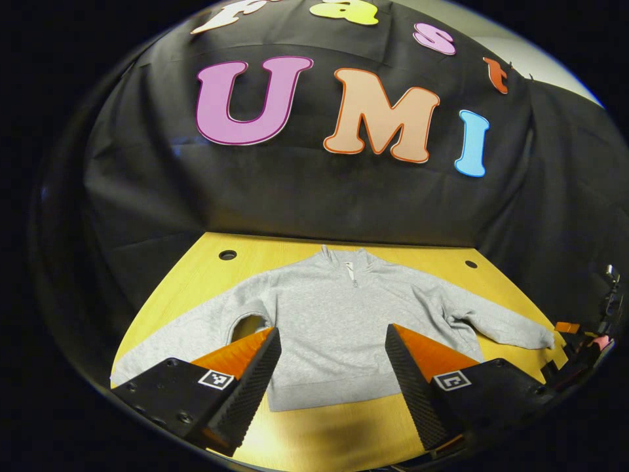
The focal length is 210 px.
The point at 320,262 is how far from the grey zip-neck sweatshirt seen at 337,321? (Unit: cm) Number only.
19.6
What is the depth value of the grey zip-neck sweatshirt seen at 337,321? (Unit: cm) Number only.
37.4
Estimate the camera's range to the point at 493,328. (Unit: cm) Number only.
29.6
the point at 373,92 further than 20 centimeters from cam
Write 1 for yes and 0 for no.
1
i need the depth for the point at 320,262
(Unit: cm) Number only.
53.3
depth of the point at 193,355
(Unit: cm) Number only.
26.1
Between the point at 373,92 and the point at 373,288, how far is it? (Unit: cm) Number only.
55.9
